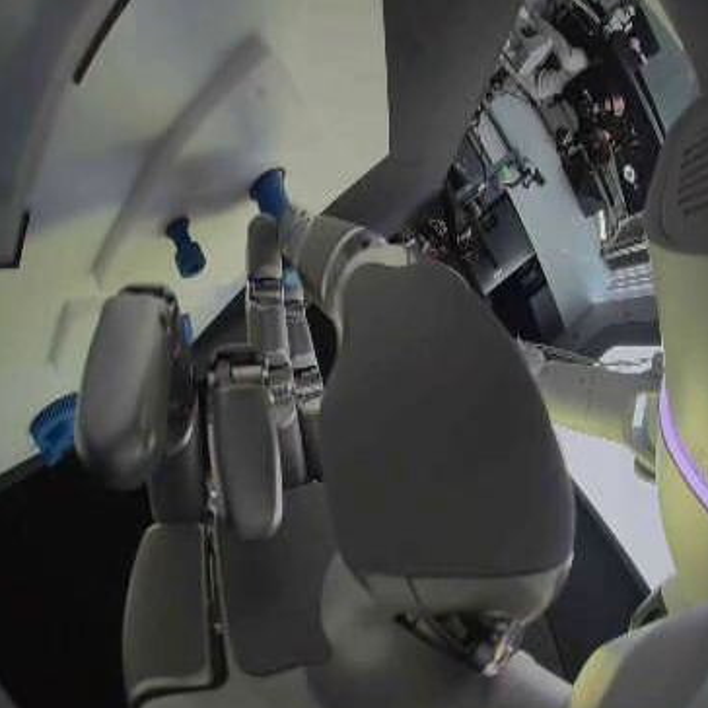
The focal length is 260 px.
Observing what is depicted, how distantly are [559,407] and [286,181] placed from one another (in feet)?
1.512

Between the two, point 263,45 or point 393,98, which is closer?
point 263,45

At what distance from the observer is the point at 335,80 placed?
9.5cm

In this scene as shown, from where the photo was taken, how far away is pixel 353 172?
0.631 ft

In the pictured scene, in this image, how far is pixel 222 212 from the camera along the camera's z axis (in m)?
0.119

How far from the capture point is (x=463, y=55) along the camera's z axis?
129 mm

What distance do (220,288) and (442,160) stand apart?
327mm

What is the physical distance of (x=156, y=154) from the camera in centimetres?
6.5

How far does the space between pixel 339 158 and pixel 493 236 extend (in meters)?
1.321

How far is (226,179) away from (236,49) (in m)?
0.052

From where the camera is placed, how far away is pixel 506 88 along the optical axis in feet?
5.363

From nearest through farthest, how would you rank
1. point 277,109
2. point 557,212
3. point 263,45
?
point 263,45
point 277,109
point 557,212

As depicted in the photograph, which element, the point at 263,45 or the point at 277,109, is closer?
the point at 263,45

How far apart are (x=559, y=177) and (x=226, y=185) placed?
2.865 m

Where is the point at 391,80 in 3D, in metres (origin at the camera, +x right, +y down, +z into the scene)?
(0.024, -0.129, 0.120)

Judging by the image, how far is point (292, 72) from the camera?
0.077 metres

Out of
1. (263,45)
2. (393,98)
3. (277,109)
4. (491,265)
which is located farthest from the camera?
(491,265)

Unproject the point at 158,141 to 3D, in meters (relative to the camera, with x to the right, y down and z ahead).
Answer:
(-0.067, -0.057, 0.062)

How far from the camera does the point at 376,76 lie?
0.109m

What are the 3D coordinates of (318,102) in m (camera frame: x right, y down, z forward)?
(-0.017, -0.096, 0.101)

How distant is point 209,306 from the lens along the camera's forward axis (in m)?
0.219

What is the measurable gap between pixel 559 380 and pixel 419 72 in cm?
41.7
